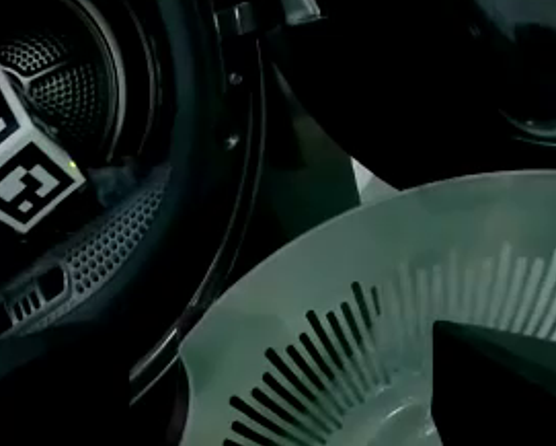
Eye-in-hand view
### The point at 392,358 and the point at 515,239: which is further from the camera?
The more distant is the point at 392,358.

### What is the distance between the camera and the basket at 544,214?
It's 6.8 in away.

### Let me know the depth of the point at 148,198.
8.6 in or so.

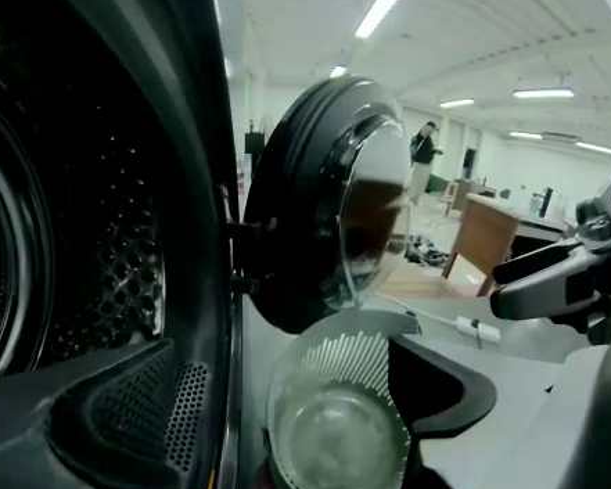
### The point at 302,186 and the point at 261,46: which is further from the camera?
The more distant is the point at 261,46.

### What is the distance between the camera and the point at 344,250?
It's 9.7 in away.

### Let me know the depth of the point at 229,298.
8.7 in or so.

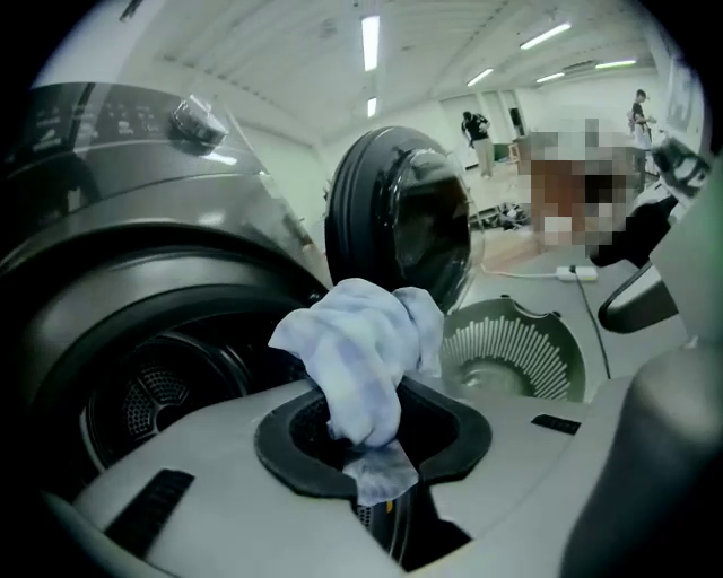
### The point at 470,355 and the point at 362,358: which is further from the camera?
The more distant is the point at 470,355.

### What is the distance between the camera and the crumpled pale-blue cloth at 367,350?
It's 3.2 in away.

### Let me know the depth of the point at 511,379.
15.9 in or so.

